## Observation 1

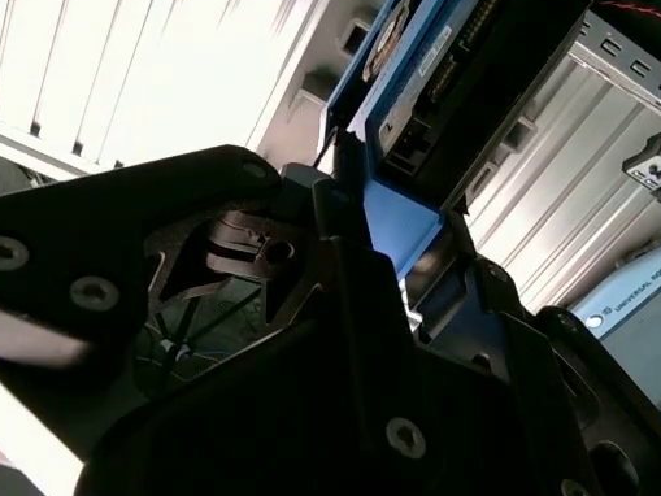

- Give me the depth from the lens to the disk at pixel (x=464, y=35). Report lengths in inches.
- 4.9 in.
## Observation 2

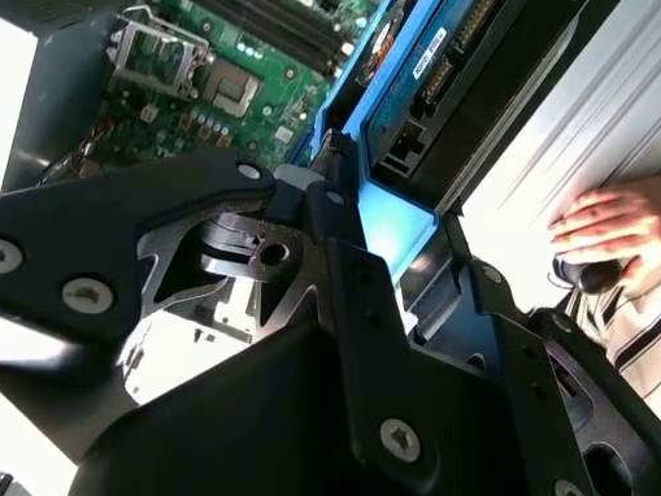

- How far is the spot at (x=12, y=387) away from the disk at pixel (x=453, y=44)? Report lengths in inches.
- 4.7 in.
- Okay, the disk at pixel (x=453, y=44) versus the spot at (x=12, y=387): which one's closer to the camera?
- The spot at (x=12, y=387).
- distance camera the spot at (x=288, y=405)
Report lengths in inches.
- 2.8 in.
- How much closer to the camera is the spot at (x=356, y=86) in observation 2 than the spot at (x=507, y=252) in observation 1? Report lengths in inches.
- 13.1 in.
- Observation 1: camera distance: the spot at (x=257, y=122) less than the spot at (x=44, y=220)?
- No.
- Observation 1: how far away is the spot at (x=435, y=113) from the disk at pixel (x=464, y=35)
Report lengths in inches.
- 0.8 in.
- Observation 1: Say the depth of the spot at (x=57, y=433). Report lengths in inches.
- 2.5 in.
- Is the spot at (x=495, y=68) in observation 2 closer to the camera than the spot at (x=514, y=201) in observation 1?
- Yes.
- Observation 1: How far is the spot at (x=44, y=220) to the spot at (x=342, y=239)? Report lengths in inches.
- 1.9 in.
